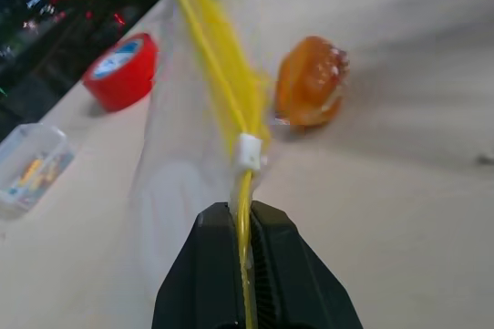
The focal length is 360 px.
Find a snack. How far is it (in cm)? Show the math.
Pixel: (312, 81)
Endpoints: (278, 75), (342, 90)
Size in the image = sqrt((342 - 278)^2 + (90 - 75)^2) = 66 px
True size: about 4.5 cm
Depth = focal length * true size / size in the image = 360 * 4.5 / 66 = 24.5 cm
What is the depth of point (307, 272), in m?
0.07
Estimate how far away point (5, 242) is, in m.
0.37
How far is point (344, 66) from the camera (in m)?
0.23
